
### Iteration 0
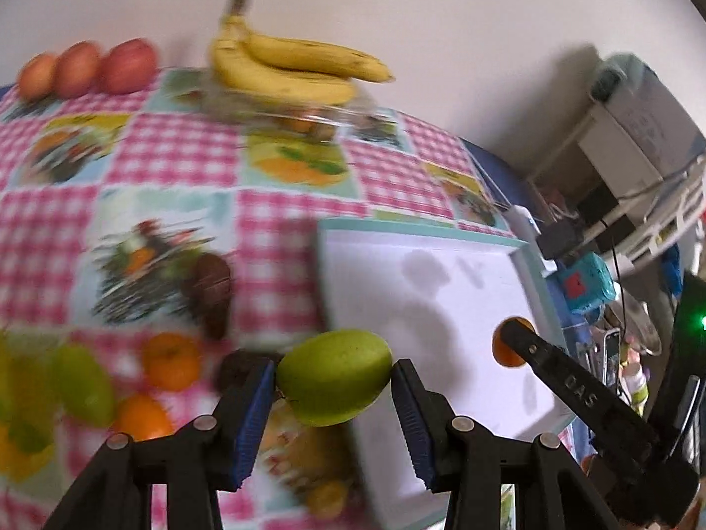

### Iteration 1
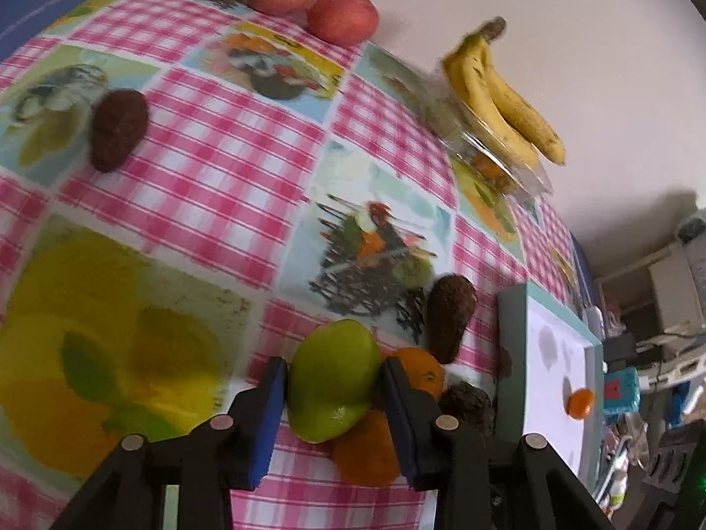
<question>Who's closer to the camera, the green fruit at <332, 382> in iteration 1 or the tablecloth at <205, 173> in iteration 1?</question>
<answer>The nearer one is the green fruit.</answer>

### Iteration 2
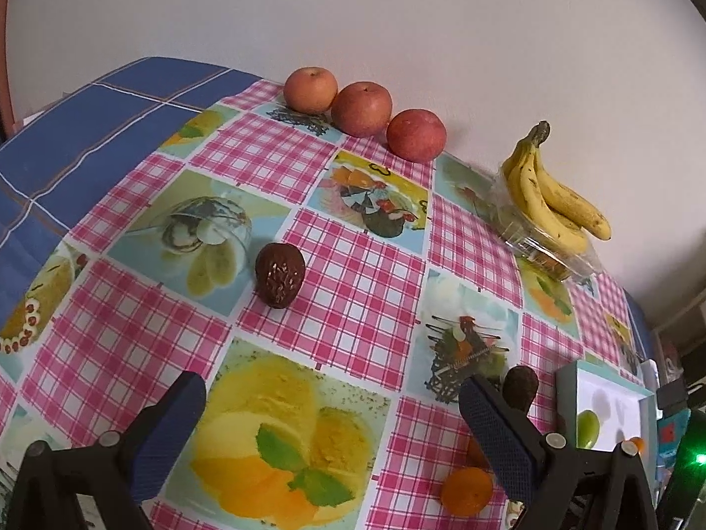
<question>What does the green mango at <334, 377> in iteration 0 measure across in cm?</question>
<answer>I'd say 4.6cm.</answer>
